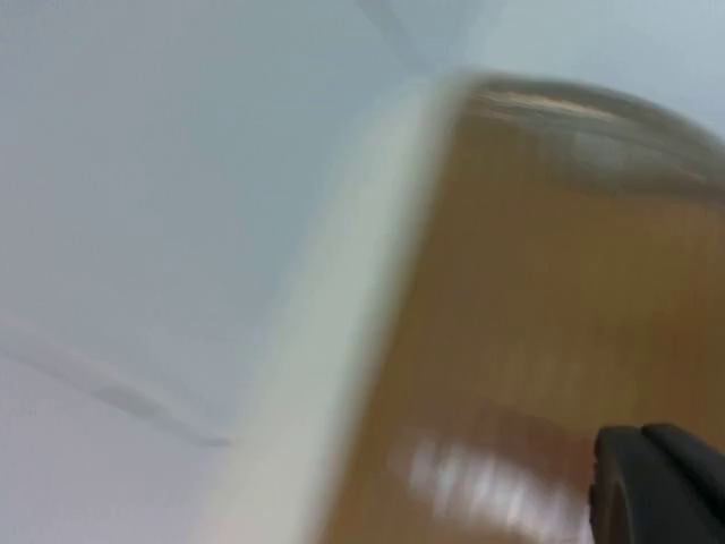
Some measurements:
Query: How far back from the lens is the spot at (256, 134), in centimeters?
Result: 54.2 centimeters.
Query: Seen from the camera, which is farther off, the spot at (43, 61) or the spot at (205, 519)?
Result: The spot at (205, 519).
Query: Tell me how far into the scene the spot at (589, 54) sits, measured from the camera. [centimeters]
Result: 58.1 centimeters.
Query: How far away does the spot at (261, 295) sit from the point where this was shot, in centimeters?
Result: 56.7 centimeters.
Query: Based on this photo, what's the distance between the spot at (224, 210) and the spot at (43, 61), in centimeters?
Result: 16.0 centimeters.
